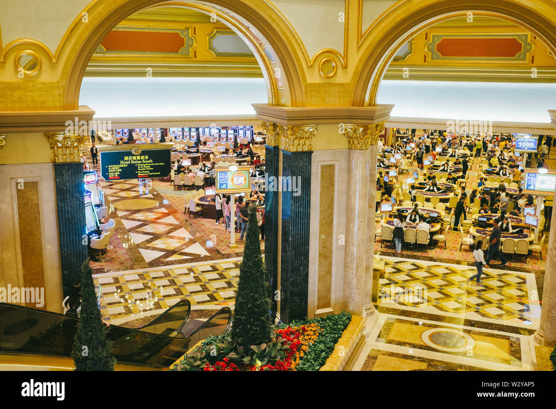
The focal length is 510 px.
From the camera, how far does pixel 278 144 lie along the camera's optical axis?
8641mm

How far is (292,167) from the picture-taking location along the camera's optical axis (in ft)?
27.0

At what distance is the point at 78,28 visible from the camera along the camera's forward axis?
6734mm

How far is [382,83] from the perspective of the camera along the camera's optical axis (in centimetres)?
1252

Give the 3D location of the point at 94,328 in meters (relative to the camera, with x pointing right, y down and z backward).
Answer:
(-1.93, 1.31, -5.35)

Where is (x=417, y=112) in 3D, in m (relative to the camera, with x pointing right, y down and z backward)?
(3.38, -2.23, -12.31)

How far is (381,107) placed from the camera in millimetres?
8648

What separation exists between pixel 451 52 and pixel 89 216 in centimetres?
1025

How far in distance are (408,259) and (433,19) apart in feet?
23.0

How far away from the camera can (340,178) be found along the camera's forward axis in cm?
861

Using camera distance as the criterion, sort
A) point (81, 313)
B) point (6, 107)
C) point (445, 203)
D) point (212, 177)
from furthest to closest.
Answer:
point (212, 177) → point (445, 203) → point (6, 107) → point (81, 313)

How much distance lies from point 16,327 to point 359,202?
17.9 ft

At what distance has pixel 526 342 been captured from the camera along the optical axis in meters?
9.13

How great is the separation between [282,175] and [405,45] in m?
4.84

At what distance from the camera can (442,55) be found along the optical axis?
1118cm

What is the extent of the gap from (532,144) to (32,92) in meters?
18.6

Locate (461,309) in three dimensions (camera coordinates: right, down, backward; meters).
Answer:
(3.80, 2.17, -10.50)

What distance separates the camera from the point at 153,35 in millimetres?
10750

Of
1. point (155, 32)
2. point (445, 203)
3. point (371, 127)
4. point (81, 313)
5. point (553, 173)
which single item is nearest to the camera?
point (81, 313)

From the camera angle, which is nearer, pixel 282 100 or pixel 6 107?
pixel 6 107

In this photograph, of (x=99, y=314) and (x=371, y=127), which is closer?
(x=99, y=314)

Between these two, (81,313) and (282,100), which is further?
(282,100)
